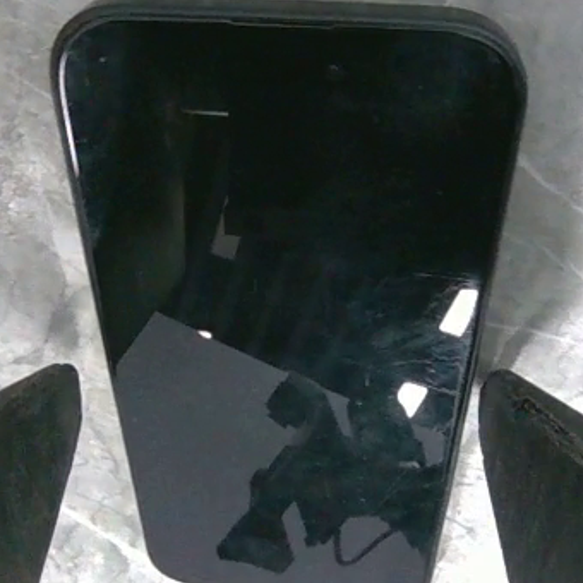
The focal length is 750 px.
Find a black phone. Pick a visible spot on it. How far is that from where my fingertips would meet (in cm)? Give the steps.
Where the fingertips would meet: pixel (279, 382), depth ≈ 14.9 cm
Black phone: pixel (292, 129), depth ≈ 11.6 cm
Ahead = object depth - fingertip depth = 11.6 - 14.9 = -3.3 cm
Right of the fingertips ≈ 0.3 cm
Down from the fingertips ≈ -4.3 cm
Total distance = √(ahead² + right² + down²) = √((-3.3)² + 0.3² + (-4.3)²) = 5.4 cm
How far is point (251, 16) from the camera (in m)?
0.108
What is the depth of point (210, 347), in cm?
14.4
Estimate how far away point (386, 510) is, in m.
0.168
